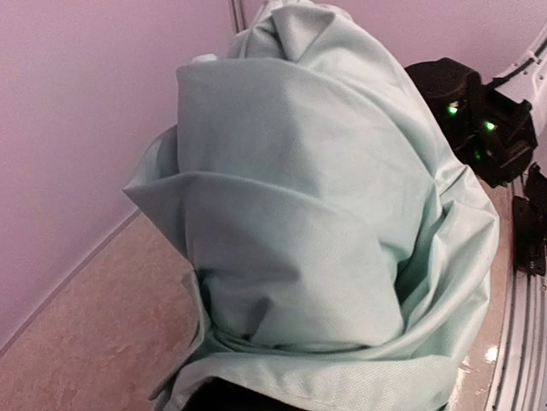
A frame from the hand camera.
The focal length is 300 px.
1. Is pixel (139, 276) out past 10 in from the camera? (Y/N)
Y
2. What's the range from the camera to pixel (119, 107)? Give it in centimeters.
Roughly 53.6 cm
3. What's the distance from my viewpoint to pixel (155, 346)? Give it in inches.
Roughly 15.3 in
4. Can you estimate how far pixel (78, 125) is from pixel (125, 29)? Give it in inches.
Roughly 8.4 in
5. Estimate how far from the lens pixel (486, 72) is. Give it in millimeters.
Roughly 488 mm
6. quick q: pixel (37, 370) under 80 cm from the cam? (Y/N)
Y
